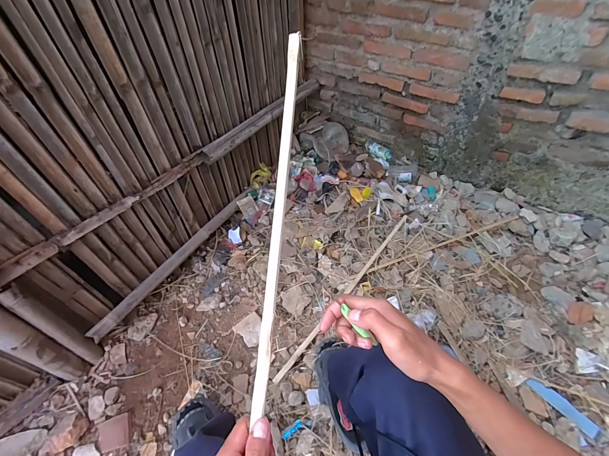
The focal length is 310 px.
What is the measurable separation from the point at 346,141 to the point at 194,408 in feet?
4.49

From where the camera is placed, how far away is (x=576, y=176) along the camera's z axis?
4.267ft

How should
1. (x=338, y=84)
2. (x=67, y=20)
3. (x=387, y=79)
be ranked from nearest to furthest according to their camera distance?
(x=67, y=20), (x=387, y=79), (x=338, y=84)

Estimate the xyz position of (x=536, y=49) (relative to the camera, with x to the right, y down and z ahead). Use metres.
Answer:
(0.825, -0.636, 1.087)

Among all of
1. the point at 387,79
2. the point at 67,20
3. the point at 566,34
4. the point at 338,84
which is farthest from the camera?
the point at 338,84

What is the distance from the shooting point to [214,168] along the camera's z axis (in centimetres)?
126.2

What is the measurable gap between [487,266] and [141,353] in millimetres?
1339

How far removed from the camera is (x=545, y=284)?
3.925 ft

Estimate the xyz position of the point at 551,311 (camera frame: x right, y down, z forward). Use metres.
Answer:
(0.866, 0.293, 1.071)

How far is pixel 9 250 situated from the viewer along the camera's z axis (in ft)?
2.49

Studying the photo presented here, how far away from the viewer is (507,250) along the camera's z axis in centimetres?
126.7

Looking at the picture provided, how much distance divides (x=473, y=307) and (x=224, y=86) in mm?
1227

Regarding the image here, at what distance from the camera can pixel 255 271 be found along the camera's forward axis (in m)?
1.22

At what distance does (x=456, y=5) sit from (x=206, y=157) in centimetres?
106.9

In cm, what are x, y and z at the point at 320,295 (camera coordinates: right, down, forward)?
(5.9, 25.1, 113.0)

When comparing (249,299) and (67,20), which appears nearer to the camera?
(67,20)

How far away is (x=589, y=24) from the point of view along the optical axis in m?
1.01

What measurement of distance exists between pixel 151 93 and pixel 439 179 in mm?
1298

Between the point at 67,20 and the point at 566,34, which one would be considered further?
the point at 566,34

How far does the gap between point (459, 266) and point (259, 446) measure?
3.777 ft

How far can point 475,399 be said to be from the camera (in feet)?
1.07

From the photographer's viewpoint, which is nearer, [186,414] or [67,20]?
[67,20]

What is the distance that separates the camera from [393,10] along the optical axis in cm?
125.1
